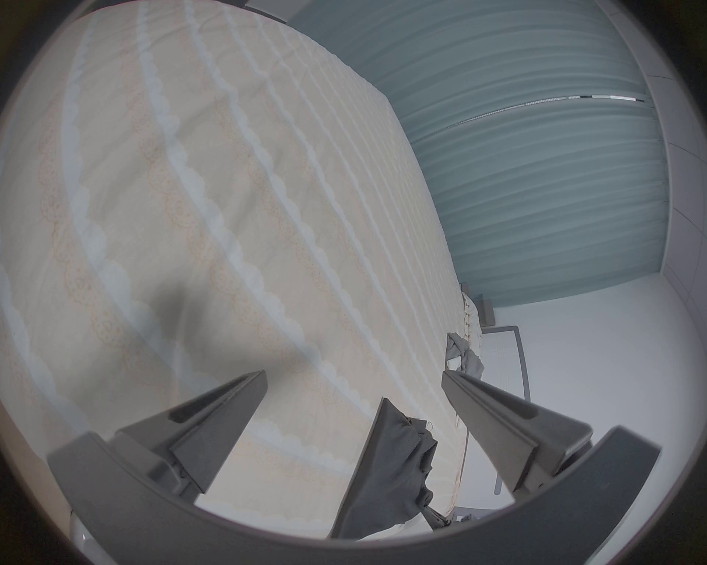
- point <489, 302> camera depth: 1.670 m
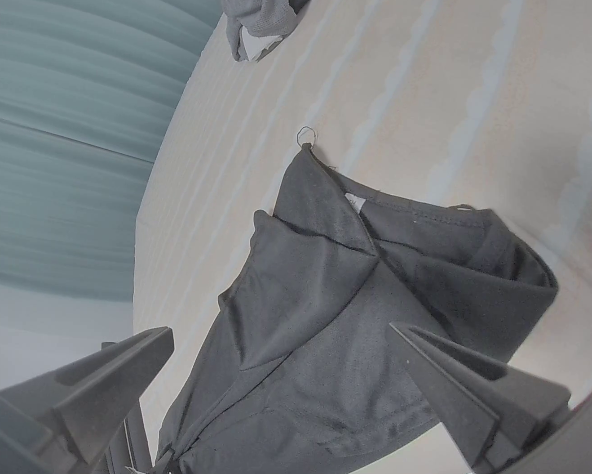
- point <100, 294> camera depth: 1.848 m
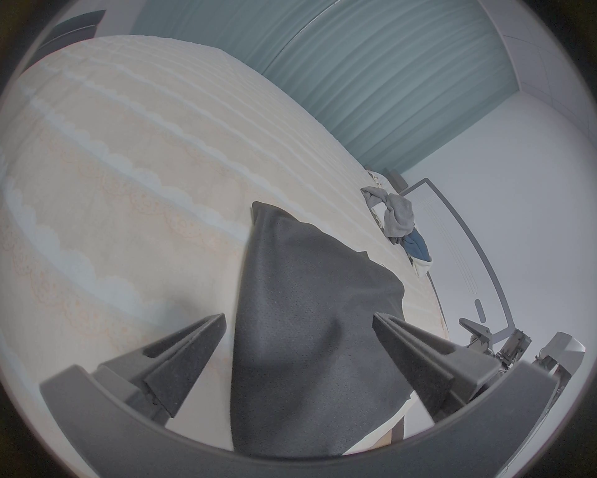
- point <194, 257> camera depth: 0.092 m
